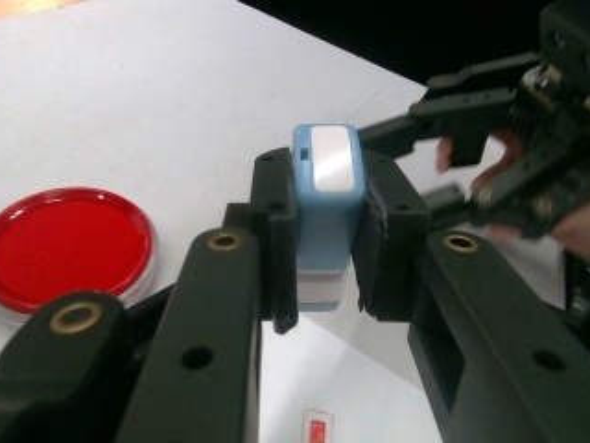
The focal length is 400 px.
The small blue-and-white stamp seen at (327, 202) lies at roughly 95 millimetres from the camera.
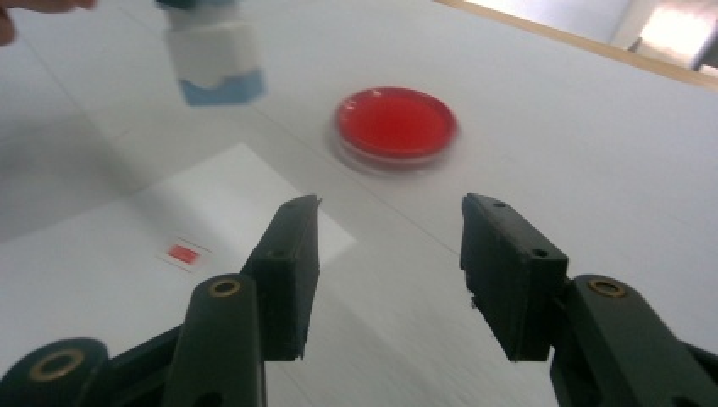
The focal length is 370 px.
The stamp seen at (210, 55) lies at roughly 114 millimetres from the camera.
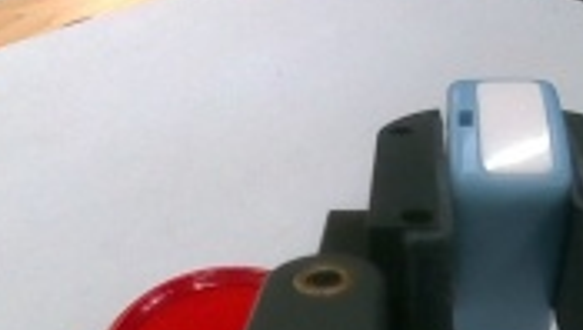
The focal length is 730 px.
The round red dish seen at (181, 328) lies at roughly 242 millimetres from the camera.
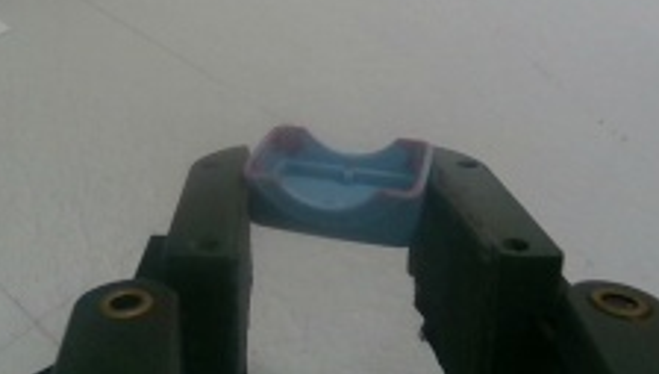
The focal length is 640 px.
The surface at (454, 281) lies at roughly 82 millimetres from the camera.
